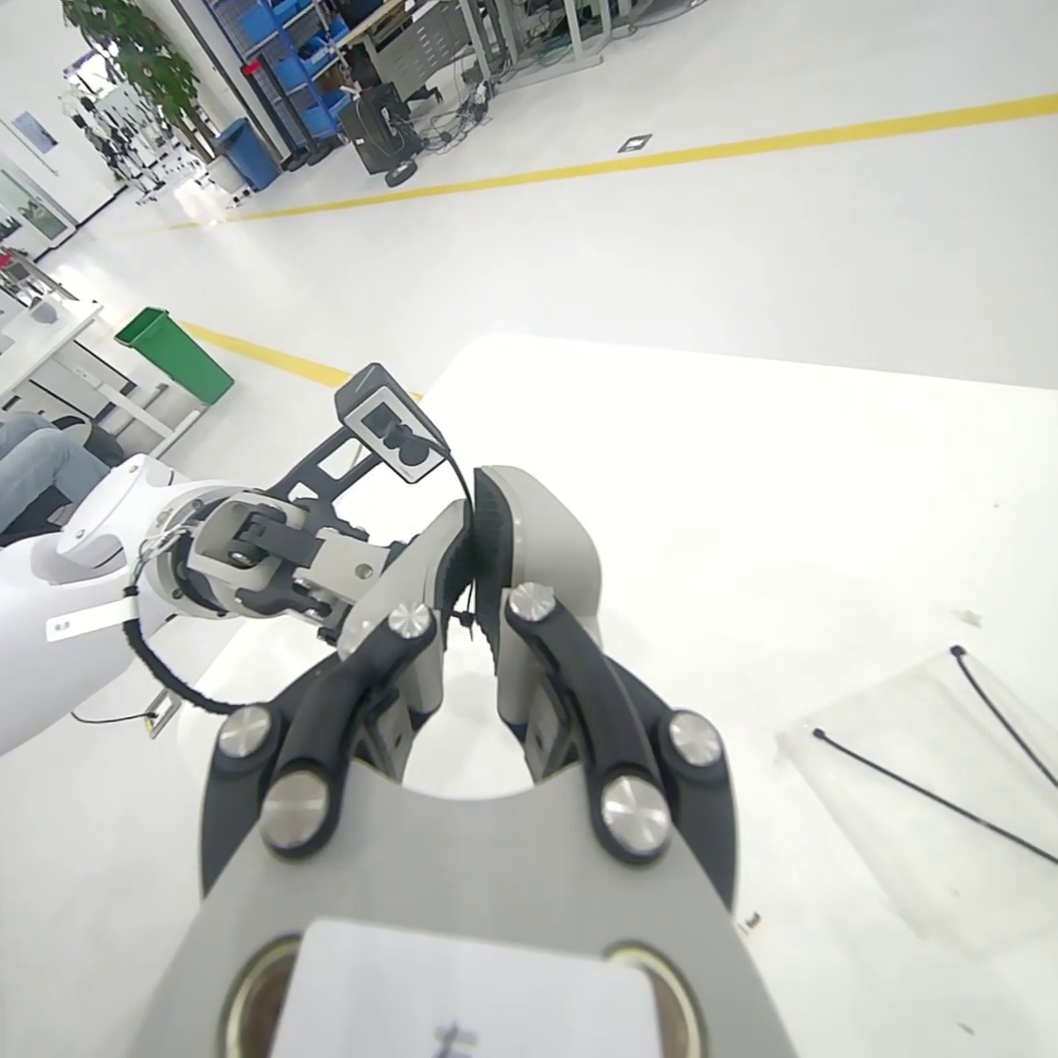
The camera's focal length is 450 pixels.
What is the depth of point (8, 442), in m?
1.794
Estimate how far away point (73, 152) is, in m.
4.719
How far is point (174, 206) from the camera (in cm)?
491.1
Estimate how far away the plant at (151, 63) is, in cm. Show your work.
Real size ~ 49.0 cm
Opposite edges: (132, 83), (170, 45)
Apparent size = sqrt((170 - 132)**2 + (83 - 45)**2) = 54 px
Depth = focal length * real size / apparent size = 450 * 49.0 / 54 = 408.3 cm
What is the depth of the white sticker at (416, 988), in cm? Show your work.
Real size ~ 3.5 cm
Opposite edges: (290, 988), (651, 988)
Apparent size = 651 - 290 = 361 px
Depth = focal length * real size / apparent size = 450 * 3.5 / 361 = 4.4 cm
